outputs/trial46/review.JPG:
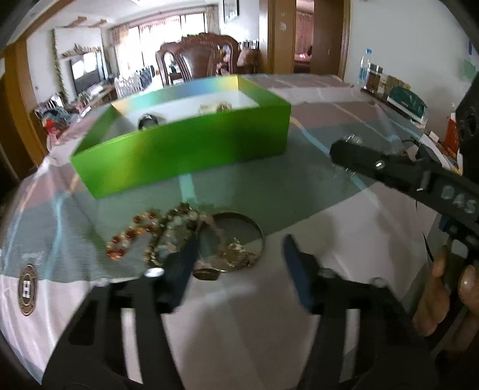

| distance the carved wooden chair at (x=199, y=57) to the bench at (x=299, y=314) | 108.1 centimetres |
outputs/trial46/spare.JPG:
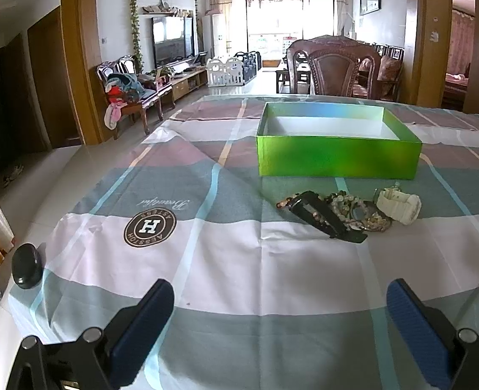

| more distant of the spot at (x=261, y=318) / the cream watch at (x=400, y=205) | the cream watch at (x=400, y=205) |
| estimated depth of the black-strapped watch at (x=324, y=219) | 30.3 centimetres |
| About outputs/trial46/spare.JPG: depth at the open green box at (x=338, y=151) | 37.9 centimetres |
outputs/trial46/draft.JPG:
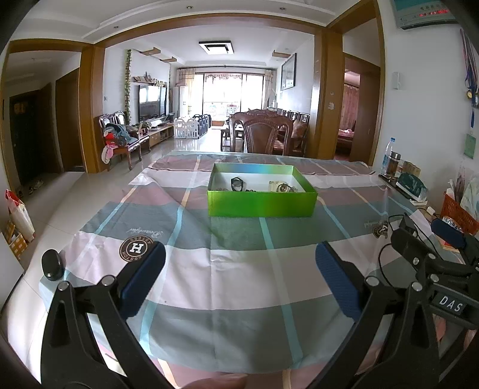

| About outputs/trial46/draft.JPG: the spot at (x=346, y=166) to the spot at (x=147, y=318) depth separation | 69.6 centimetres |
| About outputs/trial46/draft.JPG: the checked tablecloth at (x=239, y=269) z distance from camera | 31.1 centimetres |
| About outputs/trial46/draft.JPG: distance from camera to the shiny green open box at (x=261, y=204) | 44.0 centimetres |
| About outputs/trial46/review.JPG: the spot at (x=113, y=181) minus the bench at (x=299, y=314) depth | 7.5 centimetres |
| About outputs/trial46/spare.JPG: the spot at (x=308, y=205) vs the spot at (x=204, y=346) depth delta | 10.7 centimetres |
